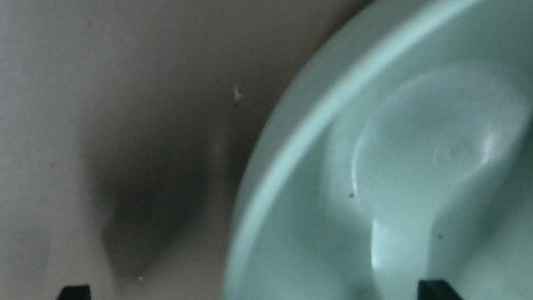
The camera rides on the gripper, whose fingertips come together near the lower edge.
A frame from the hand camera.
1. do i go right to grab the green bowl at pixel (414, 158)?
yep
